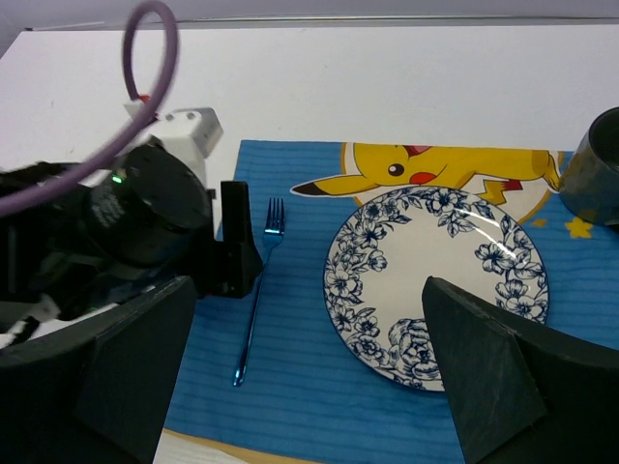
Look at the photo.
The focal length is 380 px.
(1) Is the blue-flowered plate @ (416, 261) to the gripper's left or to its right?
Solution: right
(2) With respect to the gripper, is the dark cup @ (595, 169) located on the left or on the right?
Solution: right
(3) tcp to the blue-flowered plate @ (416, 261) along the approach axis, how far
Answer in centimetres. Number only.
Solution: 15.9
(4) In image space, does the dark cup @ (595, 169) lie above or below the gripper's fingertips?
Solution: above
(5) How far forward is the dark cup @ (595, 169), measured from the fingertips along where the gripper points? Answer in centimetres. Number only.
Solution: 19.0
